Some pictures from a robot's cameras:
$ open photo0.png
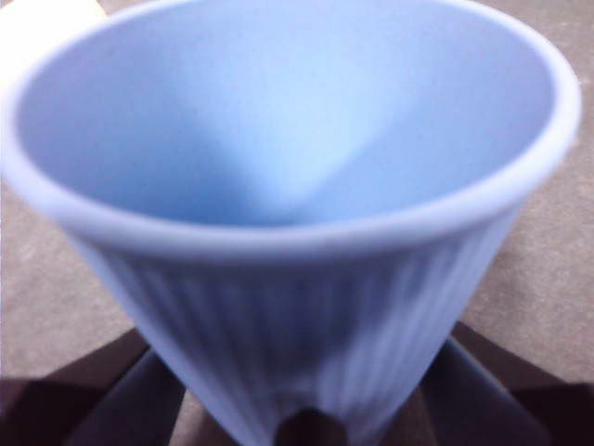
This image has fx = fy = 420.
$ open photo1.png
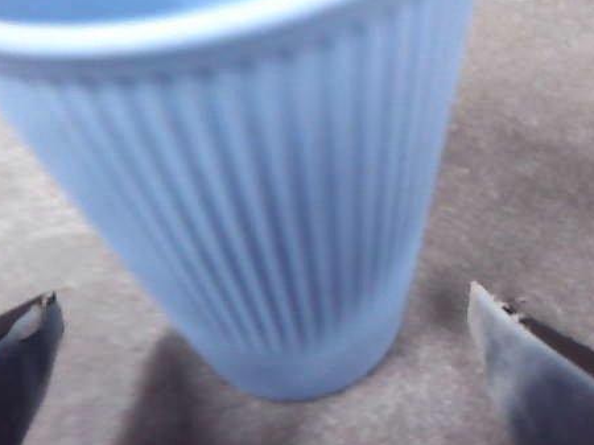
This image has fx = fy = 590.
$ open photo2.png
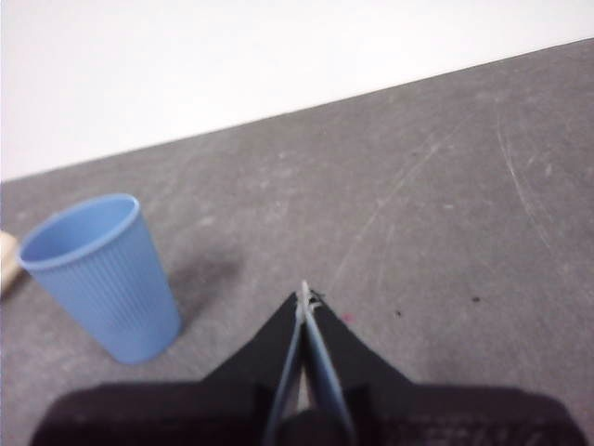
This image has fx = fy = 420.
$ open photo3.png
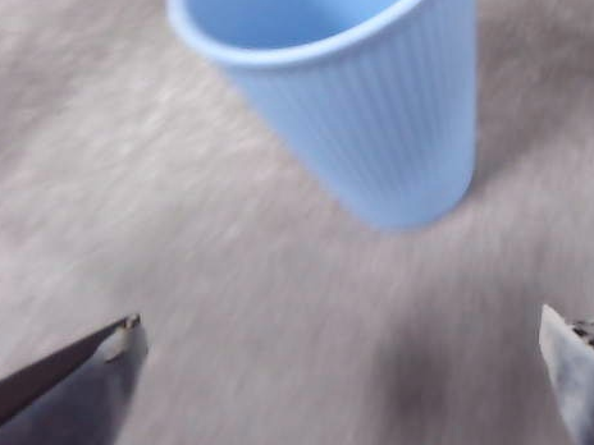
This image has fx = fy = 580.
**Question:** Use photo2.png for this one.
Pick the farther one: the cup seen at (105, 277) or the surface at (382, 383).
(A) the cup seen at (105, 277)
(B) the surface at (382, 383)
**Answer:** A

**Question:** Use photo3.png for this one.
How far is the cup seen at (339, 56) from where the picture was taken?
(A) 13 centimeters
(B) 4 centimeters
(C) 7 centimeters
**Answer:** A

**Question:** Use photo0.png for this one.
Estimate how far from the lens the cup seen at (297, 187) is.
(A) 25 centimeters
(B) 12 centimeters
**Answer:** B

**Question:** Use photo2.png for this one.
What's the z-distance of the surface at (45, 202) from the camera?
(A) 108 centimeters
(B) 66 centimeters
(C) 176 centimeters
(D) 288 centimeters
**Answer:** B

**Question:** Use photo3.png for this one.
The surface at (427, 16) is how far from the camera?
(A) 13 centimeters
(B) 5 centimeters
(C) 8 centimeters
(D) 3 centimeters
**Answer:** A

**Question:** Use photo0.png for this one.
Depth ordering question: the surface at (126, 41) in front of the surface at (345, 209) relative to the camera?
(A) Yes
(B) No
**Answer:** A

